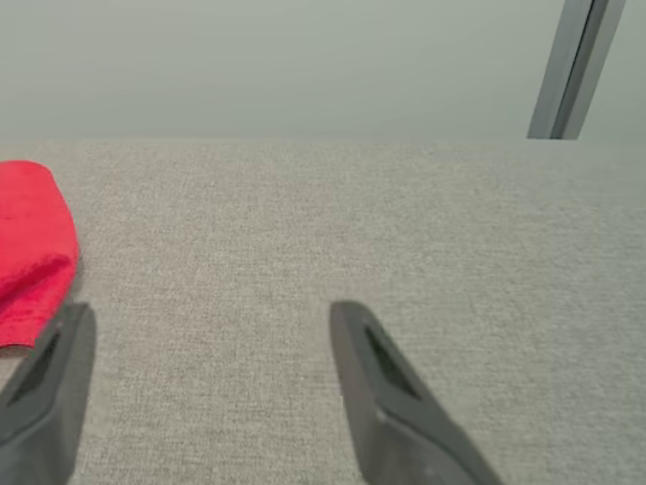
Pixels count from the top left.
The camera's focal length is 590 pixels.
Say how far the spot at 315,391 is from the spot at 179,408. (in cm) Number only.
5.0
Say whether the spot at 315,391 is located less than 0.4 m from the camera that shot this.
Yes
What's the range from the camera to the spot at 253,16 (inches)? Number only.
25.7
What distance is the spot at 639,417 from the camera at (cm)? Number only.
21.9
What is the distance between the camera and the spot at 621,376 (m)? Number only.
0.234
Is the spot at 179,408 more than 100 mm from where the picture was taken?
Yes
